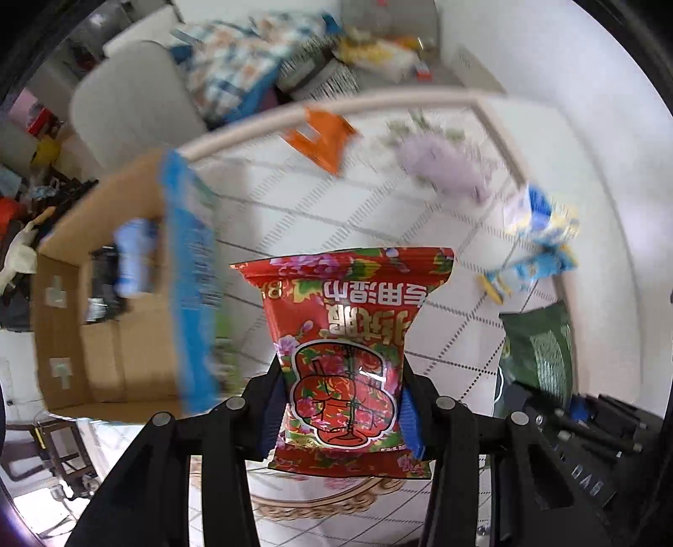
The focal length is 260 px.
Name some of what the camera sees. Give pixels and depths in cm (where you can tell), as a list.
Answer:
- orange packet (322,139): 30.2 cm
- tiled table (320,219): 28.2 cm
- blue packet (189,294)
- red flowered packet (343,358): 9.1 cm
- open cardboard box (105,337)

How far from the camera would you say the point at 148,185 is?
0.892ft

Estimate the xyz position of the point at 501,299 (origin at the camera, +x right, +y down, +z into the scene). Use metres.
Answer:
(0.191, 0.028, 0.254)

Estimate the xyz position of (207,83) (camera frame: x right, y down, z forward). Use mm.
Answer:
(-362, -543, 514)

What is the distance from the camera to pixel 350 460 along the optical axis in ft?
0.299

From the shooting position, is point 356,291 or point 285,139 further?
point 285,139

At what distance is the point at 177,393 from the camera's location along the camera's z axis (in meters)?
0.243

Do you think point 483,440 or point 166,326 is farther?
point 166,326

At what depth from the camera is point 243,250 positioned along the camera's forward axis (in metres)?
0.279

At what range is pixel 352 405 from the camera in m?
0.092

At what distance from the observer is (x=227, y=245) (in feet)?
0.932

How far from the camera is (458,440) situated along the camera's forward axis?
2.16 inches

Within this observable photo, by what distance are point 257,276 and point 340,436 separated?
0.244ft

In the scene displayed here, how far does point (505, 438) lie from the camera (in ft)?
0.189

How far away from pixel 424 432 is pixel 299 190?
278 mm

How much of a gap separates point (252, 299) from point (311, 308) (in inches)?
7.70

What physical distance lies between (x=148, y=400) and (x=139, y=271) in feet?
0.558

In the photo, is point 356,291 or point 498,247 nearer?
point 356,291
